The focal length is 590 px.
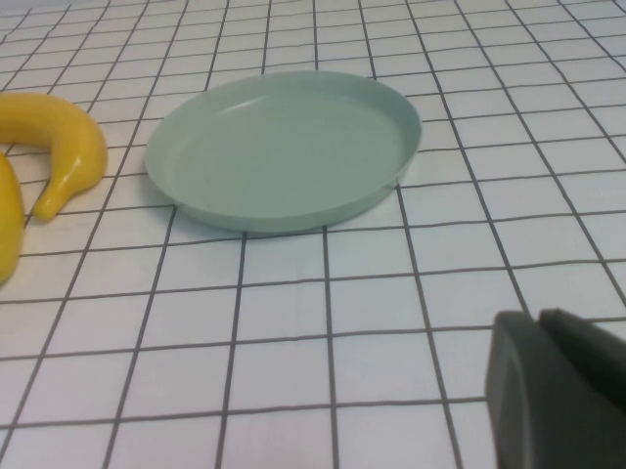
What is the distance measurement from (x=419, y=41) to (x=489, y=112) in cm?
15.8

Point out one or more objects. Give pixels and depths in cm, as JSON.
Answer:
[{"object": "green plate", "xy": [284, 146], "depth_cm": 42.0}]

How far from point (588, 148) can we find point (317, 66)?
25.1 centimetres

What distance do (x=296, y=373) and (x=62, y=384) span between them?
4.31 inches

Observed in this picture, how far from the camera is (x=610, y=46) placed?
20.93 inches

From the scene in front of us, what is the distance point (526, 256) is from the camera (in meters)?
0.32

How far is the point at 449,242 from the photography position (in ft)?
1.10

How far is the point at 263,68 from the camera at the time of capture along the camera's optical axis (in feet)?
1.81

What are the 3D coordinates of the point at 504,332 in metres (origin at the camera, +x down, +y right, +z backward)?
(0.016, 0.036, -0.106)

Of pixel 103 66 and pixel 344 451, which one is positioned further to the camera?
pixel 103 66

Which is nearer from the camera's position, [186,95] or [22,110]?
[22,110]

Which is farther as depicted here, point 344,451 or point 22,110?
point 22,110

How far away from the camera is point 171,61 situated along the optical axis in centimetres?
58.1

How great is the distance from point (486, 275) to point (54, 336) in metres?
0.23

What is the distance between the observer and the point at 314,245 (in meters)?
0.34

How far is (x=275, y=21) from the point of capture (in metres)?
0.65

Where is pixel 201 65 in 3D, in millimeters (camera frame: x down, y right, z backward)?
(-168, -98, -566)

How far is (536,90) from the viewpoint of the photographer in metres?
0.47
